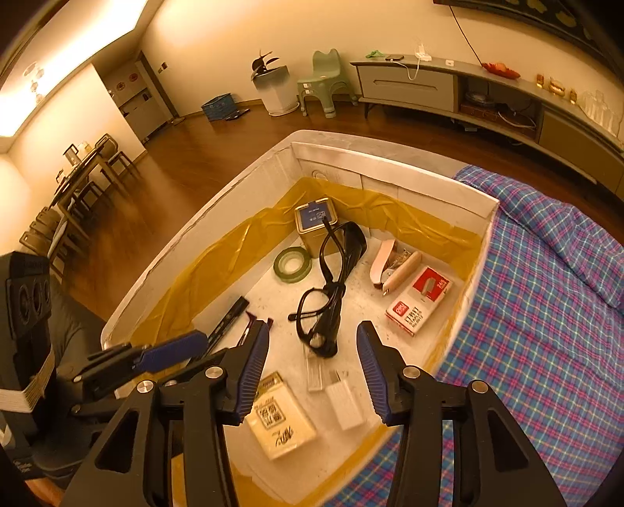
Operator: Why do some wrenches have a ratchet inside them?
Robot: A ratchet lets you keep turning a bolt one way without lifting the wrench off and repositioning it.
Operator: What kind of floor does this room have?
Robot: The room has a dark brown, wood-look floor.
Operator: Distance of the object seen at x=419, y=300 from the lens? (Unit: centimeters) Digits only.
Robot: 21.4
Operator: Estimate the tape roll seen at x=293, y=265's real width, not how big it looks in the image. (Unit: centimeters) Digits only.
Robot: 4.8
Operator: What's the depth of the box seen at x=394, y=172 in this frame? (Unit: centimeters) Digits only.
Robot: 18.1
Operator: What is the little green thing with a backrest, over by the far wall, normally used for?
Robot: Sitting on
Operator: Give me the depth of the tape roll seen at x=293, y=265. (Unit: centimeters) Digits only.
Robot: 29.6
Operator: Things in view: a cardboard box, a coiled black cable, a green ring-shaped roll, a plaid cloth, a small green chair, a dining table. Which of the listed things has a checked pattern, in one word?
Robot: Cloth
